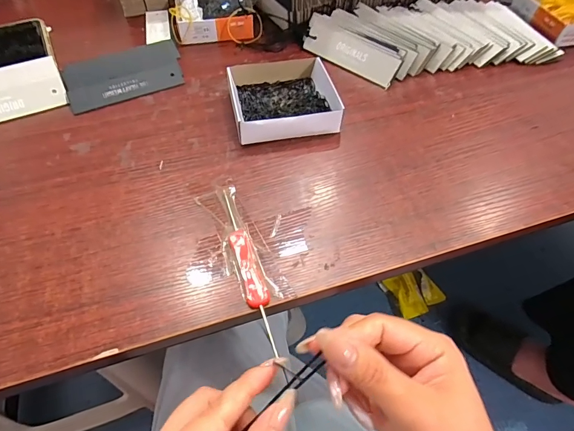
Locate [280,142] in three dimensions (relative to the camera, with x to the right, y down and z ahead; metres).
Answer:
(-0.007, -0.073, 0.364)

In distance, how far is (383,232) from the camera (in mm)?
298

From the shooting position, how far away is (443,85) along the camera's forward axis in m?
0.428

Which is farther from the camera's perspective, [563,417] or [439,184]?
[563,417]

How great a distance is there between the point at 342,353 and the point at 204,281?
0.426 ft

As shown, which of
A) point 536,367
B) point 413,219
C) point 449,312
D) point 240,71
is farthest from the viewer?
point 449,312

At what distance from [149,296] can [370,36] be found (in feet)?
1.255

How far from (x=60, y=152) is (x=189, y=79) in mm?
165

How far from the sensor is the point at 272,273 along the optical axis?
10.68 inches

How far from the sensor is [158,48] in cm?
44.5

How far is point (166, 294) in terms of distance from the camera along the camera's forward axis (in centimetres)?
26.1

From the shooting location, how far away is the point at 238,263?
0.274 m

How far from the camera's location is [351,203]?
1.036 feet

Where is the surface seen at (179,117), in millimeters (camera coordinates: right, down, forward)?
(-116, -105, 384)

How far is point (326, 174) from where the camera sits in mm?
335

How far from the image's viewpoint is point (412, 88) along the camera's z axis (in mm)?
425

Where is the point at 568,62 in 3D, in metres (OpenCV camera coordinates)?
(0.340, -0.186, 0.462)

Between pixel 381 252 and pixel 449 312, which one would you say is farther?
pixel 449 312

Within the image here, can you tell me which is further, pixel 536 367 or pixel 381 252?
pixel 536 367

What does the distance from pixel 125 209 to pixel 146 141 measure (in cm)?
8.9

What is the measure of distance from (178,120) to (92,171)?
0.333 ft

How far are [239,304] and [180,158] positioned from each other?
164 mm

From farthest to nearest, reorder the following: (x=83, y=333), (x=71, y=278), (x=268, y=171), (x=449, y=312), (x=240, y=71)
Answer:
(x=449, y=312)
(x=240, y=71)
(x=268, y=171)
(x=71, y=278)
(x=83, y=333)
